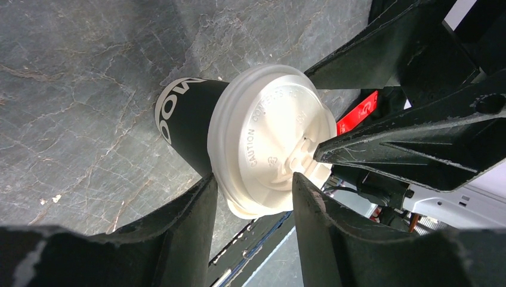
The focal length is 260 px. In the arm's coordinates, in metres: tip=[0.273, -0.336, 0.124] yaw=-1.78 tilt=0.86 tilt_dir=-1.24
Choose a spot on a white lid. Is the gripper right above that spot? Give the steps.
White lid: pixel (269, 155)
Where the gripper would land: (253, 176)
Offset right in the image ~ 0.004 m
Offset up in the image ~ 0.016 m
Image right, in the arm's axes = (cos(yaw), sin(yaw)) = (cos(-1.78), sin(-1.78)) = (-0.208, -0.978)
Image up, in the arm's axes = (-sin(yaw), cos(yaw)) = (0.978, -0.208)
Move = offset right * image right + offset up * image up = 0.004 * (-0.208, -0.978) + 0.016 * (0.978, -0.208) = (0.015, -0.007) m
New position = tip + move = (0.273, -0.336) + (0.015, -0.007) = (0.288, -0.343) m
Distance to move = sqrt(0.015**2 + (-0.007)**2) = 0.017 m
Lined up (within 0.02 m)? 0.017 < 0.02, so yes
